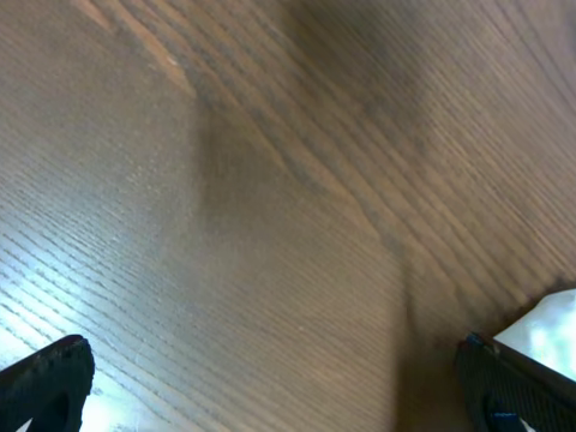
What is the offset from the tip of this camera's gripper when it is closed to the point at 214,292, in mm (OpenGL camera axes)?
(-44, -16, -159)

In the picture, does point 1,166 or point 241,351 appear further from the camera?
point 241,351

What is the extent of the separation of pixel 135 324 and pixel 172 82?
152 mm

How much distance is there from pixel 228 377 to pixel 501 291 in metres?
0.229

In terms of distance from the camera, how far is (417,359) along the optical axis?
304 millimetres

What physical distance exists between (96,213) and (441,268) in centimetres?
24.8

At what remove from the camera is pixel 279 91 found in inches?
10.11

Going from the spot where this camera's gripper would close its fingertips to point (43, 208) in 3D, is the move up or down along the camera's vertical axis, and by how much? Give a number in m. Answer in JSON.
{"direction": "up", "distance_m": 0.038}

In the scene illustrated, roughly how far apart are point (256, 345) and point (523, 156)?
0.260 metres

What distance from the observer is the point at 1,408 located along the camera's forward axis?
0.063m

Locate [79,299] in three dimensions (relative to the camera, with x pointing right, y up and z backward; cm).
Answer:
(-12.5, -5.0, -22.9)

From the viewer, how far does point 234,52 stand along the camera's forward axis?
9.70 inches

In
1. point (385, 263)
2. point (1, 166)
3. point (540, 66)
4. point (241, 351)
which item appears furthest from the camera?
point (540, 66)

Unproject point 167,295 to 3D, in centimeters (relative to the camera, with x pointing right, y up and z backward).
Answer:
(-7.7, -5.1, -24.5)

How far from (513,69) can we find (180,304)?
309mm

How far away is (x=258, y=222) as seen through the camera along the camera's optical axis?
0.259 m

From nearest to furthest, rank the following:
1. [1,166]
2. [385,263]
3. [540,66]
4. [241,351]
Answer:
1. [1,166]
2. [241,351]
3. [385,263]
4. [540,66]

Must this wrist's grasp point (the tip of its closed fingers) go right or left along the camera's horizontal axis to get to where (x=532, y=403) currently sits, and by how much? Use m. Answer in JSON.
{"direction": "right", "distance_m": 0.048}

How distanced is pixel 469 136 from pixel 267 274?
7.44 inches

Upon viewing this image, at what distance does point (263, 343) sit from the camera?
0.873 feet

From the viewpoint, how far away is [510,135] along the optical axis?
316mm

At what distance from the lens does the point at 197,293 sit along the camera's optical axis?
0.821 feet

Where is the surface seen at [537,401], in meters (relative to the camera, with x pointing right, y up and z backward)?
(0.044, -0.033, -0.069)

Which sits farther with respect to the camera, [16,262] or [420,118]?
[420,118]

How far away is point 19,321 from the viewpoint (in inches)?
8.67

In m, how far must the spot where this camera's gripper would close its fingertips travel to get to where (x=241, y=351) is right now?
0.178

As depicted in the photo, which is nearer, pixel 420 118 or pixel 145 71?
pixel 145 71
